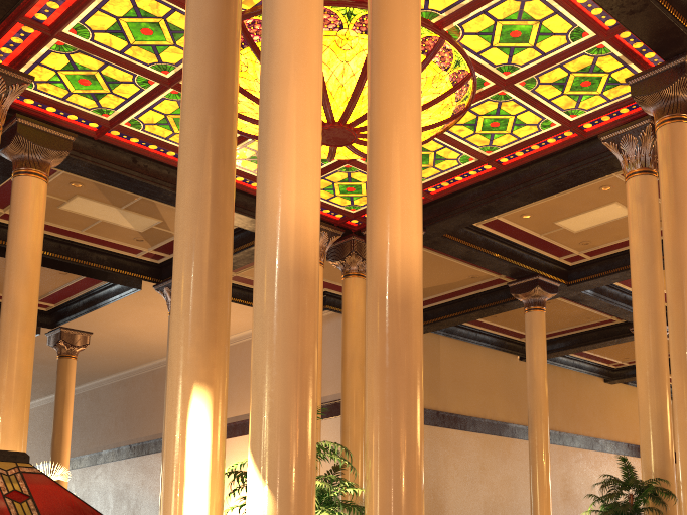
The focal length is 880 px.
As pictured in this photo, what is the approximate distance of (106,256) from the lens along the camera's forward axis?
14696 mm

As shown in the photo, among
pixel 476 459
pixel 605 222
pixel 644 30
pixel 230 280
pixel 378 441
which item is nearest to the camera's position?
pixel 378 441

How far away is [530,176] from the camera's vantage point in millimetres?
11424

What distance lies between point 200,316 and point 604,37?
547cm

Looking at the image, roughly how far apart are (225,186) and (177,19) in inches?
150

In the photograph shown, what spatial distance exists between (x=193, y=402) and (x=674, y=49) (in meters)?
5.96

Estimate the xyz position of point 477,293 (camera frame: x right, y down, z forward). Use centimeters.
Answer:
(254, 67, 1649)

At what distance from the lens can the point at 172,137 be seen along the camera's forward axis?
11.0m

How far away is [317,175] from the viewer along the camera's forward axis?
197 inches

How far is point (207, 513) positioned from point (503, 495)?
49.3 feet

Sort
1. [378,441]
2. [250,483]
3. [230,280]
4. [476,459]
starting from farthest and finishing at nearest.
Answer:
[476,459] → [230,280] → [378,441] → [250,483]

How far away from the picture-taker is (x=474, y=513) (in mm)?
17986

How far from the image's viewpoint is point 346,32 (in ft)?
28.1

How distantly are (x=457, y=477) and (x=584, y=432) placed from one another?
206 inches

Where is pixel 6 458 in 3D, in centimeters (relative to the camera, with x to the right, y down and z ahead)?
(-53, 32, 143)

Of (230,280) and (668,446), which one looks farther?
(668,446)

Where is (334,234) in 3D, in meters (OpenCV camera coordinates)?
(-0.12, -0.31, 12.79)

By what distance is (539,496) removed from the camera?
13.5 m

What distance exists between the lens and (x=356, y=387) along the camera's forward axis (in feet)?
41.0

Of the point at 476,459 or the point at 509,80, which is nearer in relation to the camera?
the point at 509,80

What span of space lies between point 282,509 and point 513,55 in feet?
20.6

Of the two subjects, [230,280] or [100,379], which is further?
[100,379]

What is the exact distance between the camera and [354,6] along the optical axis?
8.40 meters
